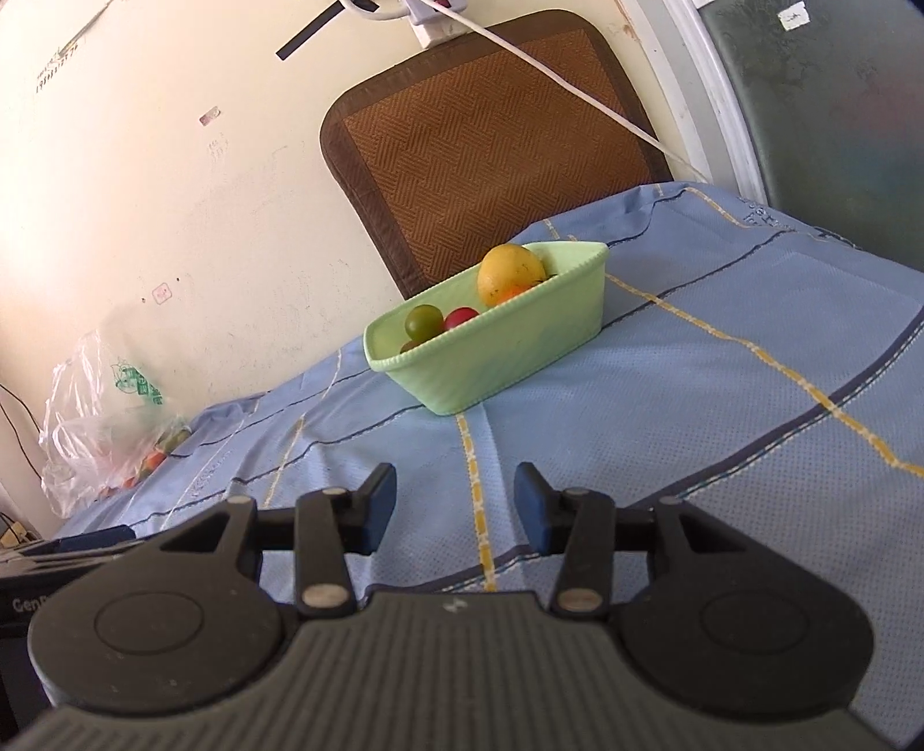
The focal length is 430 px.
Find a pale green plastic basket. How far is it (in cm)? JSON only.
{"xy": [498, 348], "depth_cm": 24.8}
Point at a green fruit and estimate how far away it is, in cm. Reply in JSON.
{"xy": [425, 322], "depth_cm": 29.4}
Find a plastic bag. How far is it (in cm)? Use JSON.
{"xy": [110, 426], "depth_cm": 46.8}
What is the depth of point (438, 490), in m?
0.207
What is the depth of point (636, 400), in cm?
19.5
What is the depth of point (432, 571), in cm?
16.2
